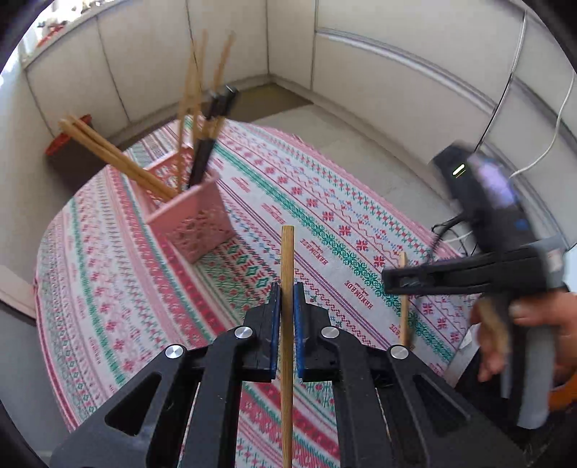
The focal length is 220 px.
(1) Please identify which of pixel <163, 212> and pixel <384, 344> is nearest the camera.
Solution: pixel <163, 212>
(2) Let me know the depth of pixel <454, 243>. No need to be exact. Don't use digits.
Solution: fifty-five centimetres
(3) How far is pixel <149, 70> from me, looking through this camera? No need to be exact. Don't use digits.
Solution: sixty-four centimetres
(4) distance from pixel <111, 233> to pixel <454, 243>? No need to be exact. Don't use digits.
Solution: eighty-four centimetres
(5) Please give distance of pixel <384, 344> from pixel <407, 64>. No need to be exact. Don't use digits.
Solution: seventy-one centimetres
(6) Give me the depth of pixel <214, 155>. No need to be exact. Don't use digits.
Solution: thirty-five centimetres
(7) Camera-to-pixel <407, 64> range? No need to be exact. Don't use digits.
Solution: forty-four centimetres
